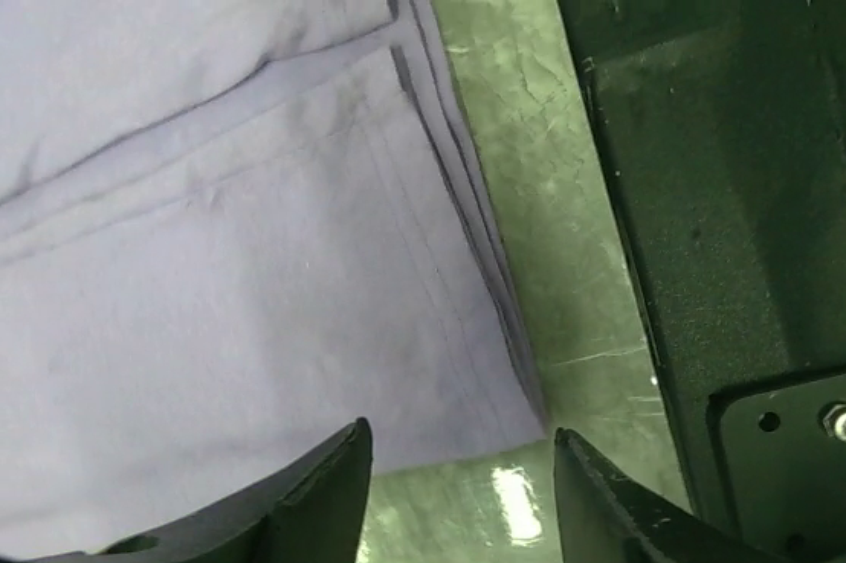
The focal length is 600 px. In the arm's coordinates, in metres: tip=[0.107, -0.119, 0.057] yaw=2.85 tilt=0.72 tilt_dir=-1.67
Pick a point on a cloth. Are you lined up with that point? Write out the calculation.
Cloth: pixel (264, 270)
Where the gripper would land if lowered straight down: (495, 394)
Gap right in the picture ≈ -0.081 m
Gap up in the picture ≈ 0.040 m
Picture right, in the arm's axes = (cos(yaw), sin(yaw)) = (cos(2.85), sin(2.85)) = (-0.958, 0.287)
Picture up, in the arm's axes = (-sin(yaw), cos(yaw)) = (-0.287, -0.958)
Move = gap right × picture right + gap up × picture up = -0.081 × (-0.958, 0.287) + 0.040 × (-0.287, -0.958) = (0.066, -0.062) m
Goal = tip + move = (0.107, -0.119) + (0.066, -0.062) = (0.173, -0.181) m
Length of the move = √(0.066² + (-0.062)²) = 0.091 m
Lined up (within 0.02 m)? 0.091 ≥ 0.02, so no
